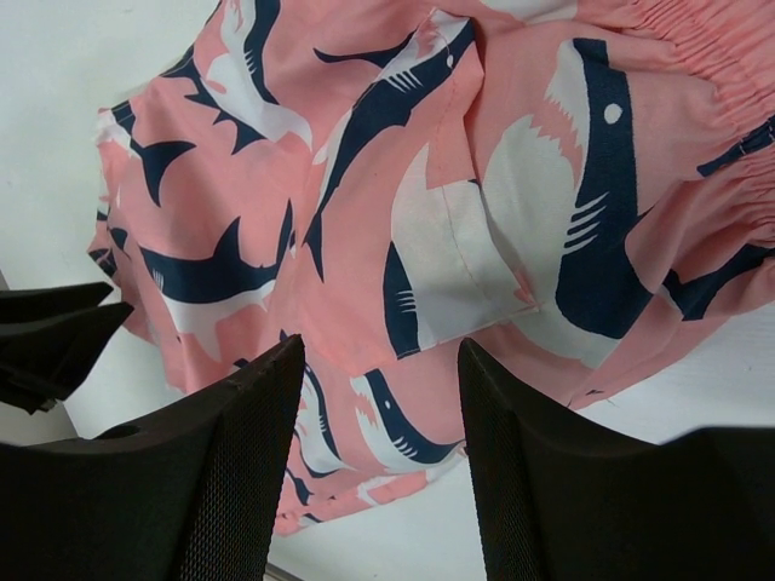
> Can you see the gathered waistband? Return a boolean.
True
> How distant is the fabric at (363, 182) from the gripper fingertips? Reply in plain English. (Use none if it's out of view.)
Close to 6.2cm.
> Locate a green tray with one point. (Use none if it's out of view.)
none
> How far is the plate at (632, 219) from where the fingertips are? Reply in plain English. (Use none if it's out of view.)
none
